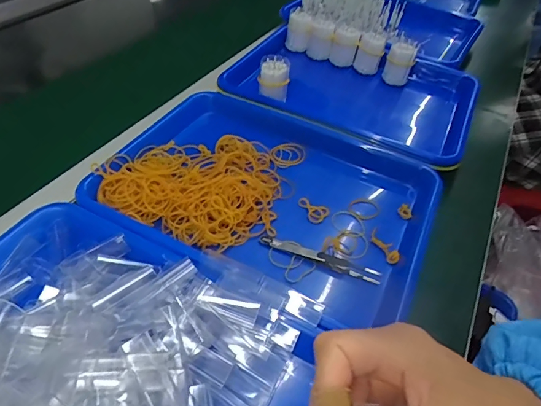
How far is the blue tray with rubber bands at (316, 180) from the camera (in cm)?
46.0
